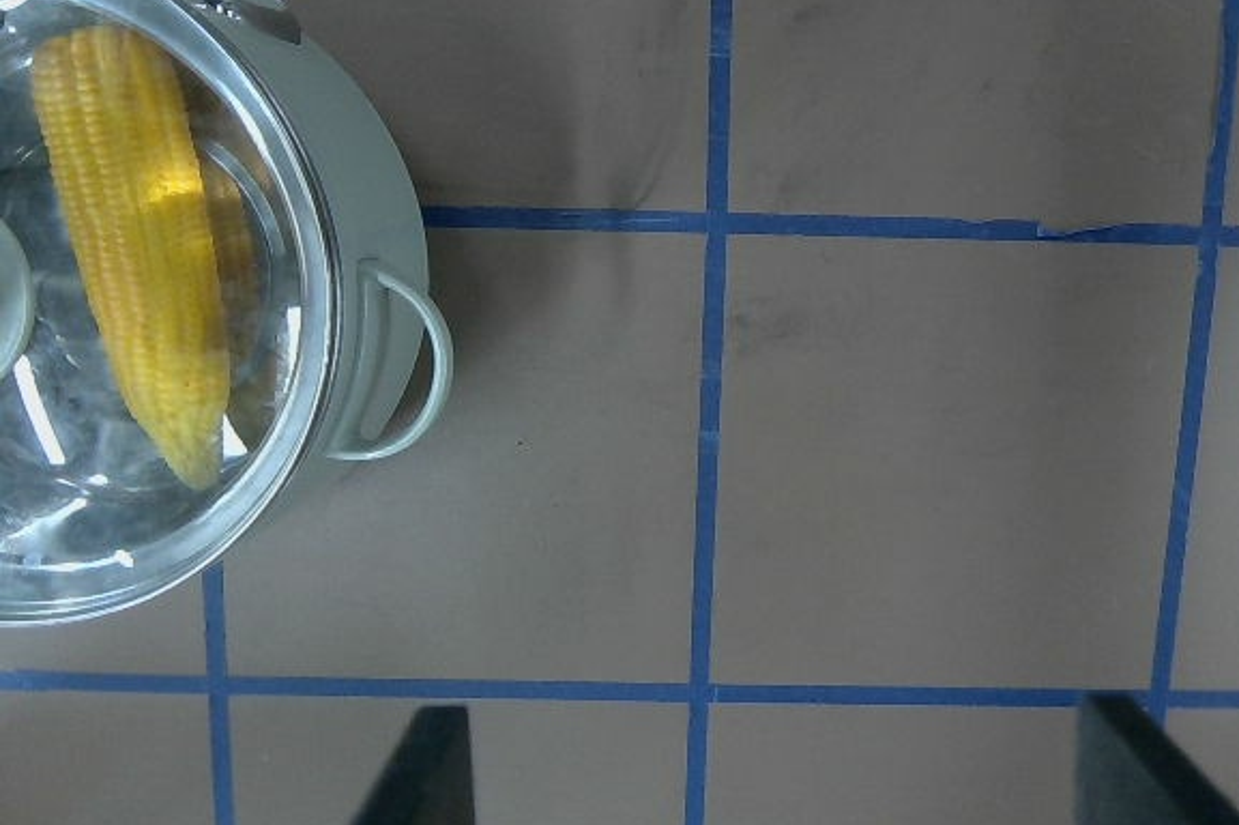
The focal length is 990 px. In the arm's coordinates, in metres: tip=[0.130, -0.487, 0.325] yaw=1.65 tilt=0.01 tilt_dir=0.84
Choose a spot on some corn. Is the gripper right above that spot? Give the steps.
Corn: pixel (108, 89)
Where the gripper would land: (713, 403)
Gap right in the image ≈ -0.226 m
Gap up in the image ≈ 0.137 m
Image right, in the arm's axes = (cos(yaw), sin(yaw)) = (cos(1.65), sin(1.65)) = (-0.079, 0.997)
Image up, in the arm's axes = (-sin(yaw), cos(yaw)) = (-0.997, -0.079)
Move = gap right * image right + gap up * image up = -0.226 * (-0.079, 0.997) + 0.137 * (-0.997, -0.079) = (-0.119, -0.236) m
Goal = tip + move = (0.130, -0.487) + (-0.119, -0.236) = (0.011, -0.723) m
Length of the move = sqrt((-0.119)^2 + (-0.236)^2) = 0.264 m
Lined up (within 0.02 m)? 0.264 >= 0.02, so no
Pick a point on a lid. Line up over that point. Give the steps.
Lid: pixel (168, 288)
Where the gripper would land: (713, 403)
Gap right in the image ≈ -0.211 m
Gap up in the image ≈ 0.063 m
Image right, in the arm's axes = (cos(yaw), sin(yaw)) = (cos(1.65), sin(1.65)) = (-0.079, 0.997)
Image up, in the arm's axes = (-sin(yaw), cos(yaw)) = (-0.997, -0.079)
Move = gap right * image right + gap up * image up = -0.211 * (-0.079, 0.997) + 0.063 * (-0.997, -0.079) = (-0.046, -0.215) m
Goal = tip + move = (0.130, -0.487) + (-0.046, -0.215) = (0.084, -0.702) m
Length of the move = sqrt((-0.046)^2 + (-0.215)^2) = 0.220 m
Already lined up (within 0.02 m)? 0.220 >= 0.02, so no
